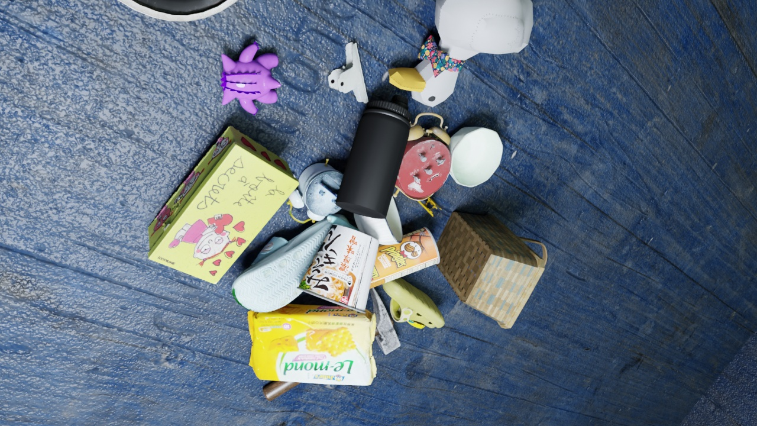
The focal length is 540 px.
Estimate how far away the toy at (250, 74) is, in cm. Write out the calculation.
Edge pixels: (253, 43), (253, 114)
Physical span across the view ≈ 10.4 cm
Apparent span = 114 - 43 = 71 px
Distance from the camera = focal length · physical span / apparent span = 540 · 10.4 / 71 = 79.1 cm
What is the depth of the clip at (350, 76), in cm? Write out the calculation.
Edge pixels: (351, 42), (363, 103)
Physical span across the view ≈ 10.0 cm
Apparent span = √((363 - 351)² + (103 - 42)²) = 62 px
Distance from the camera = focal length · physical span / apparent span = 540 · 10.0 / 62 = 87.1 cm
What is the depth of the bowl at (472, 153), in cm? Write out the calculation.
Edge pixels: (474, 126), (474, 186)
Physical span across the view ≈ 11.5 cm
Apparent span = 186 - 126 = 60 px
Distance from the camera = focal length · physical span / apparent span = 540 · 11.5 / 60 = 103.5 cm
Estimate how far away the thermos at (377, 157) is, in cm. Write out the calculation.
Edge pixels: (394, 95), (361, 215)
Physical span across the view ≈ 20.5 cm
Apparent span = √((394 - 361)² + (215 - 95)²) = 124 px
Distance from the camera = focal length · physical span / apparent span = 540 · 20.5 / 124 = 89.3 cm
